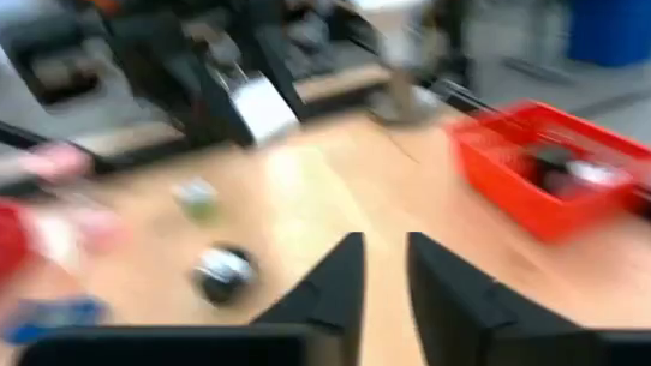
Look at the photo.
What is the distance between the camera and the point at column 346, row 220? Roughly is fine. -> Somewhere near 38 centimetres.
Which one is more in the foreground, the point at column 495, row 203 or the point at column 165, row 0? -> The point at column 165, row 0, it seems.
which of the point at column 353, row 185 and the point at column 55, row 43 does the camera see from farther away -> The point at column 353, row 185 is the farther one.
